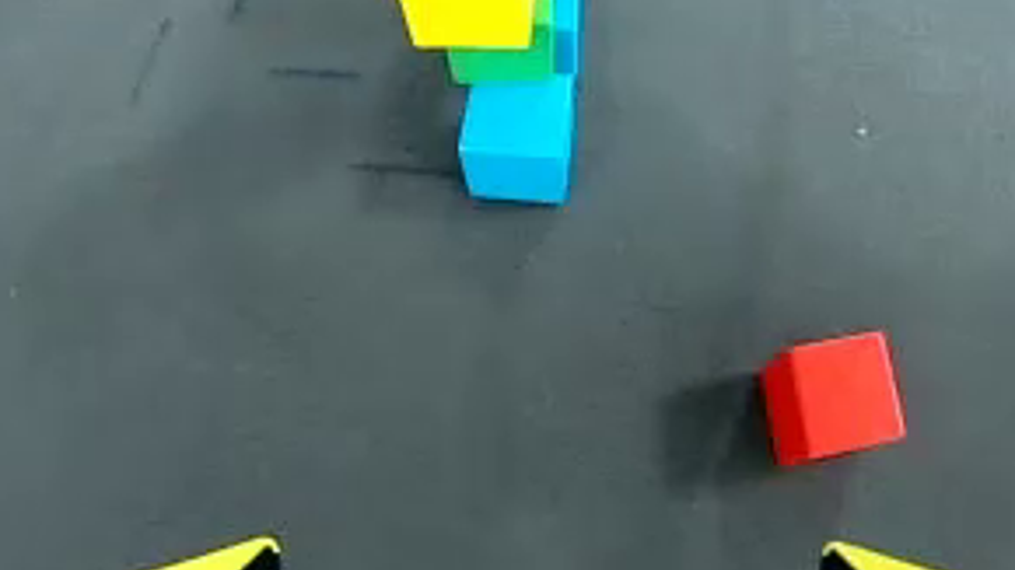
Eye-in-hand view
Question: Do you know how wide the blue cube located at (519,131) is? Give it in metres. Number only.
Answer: 0.032

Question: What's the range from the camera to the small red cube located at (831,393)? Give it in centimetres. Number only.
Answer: 18.6

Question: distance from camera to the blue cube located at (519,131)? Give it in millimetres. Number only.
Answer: 208

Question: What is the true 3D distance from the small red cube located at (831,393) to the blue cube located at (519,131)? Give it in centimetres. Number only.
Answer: 11.3

